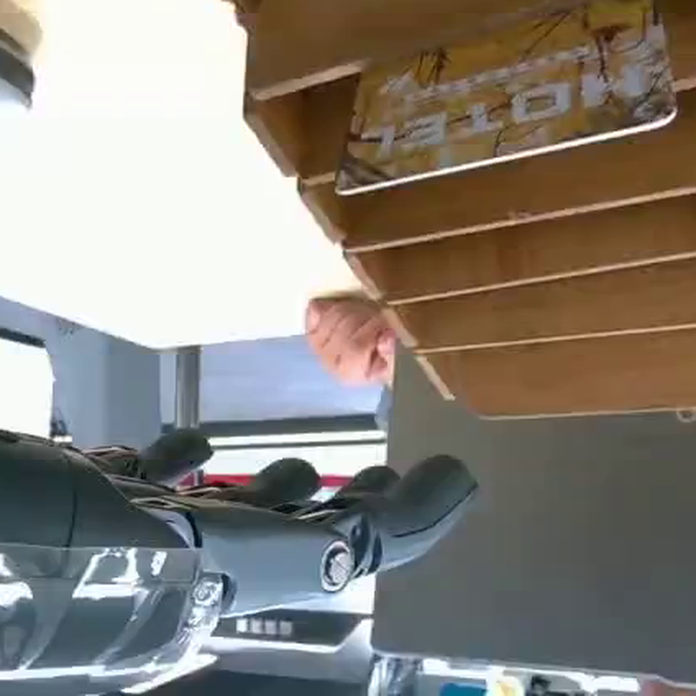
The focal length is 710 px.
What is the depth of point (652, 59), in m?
0.104
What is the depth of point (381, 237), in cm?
18.0
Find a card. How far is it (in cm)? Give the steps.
Pixel: (506, 104)
Opposite edges: (345, 139), (666, 51)
Apparent span = sqrt((666 - 345)^2 + (139 - 51)^2) = 333 px
Physical span ≈ 5.2 cm
Depth = focal length * physical span / apparent span = 710 * 5.2 / 333 = 11.1 cm
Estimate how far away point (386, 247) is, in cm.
18.1
